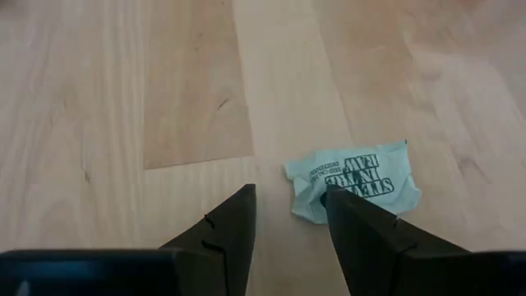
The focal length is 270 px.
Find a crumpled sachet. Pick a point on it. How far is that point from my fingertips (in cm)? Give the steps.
Where the fingertips would meet: pixel (290, 194), depth ~ 10.9 cm
Crumpled sachet: pixel (308, 201), depth ~ 11.0 cm
Ahead = object depth - fingertip depth = 11.0 - 10.9 = 0.1 cm
Right of the fingertips ~ 0.8 cm
Down from the fingertips ~ 0.3 cm
Straight-line distance = sqrt(ahead**2 + right**2 + down**2) = sqrt(0.1**2 + 0.8**2 + 0.3**2) = 0.9 cm
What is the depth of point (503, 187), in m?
0.124
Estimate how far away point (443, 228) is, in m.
0.114
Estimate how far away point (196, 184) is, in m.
0.109
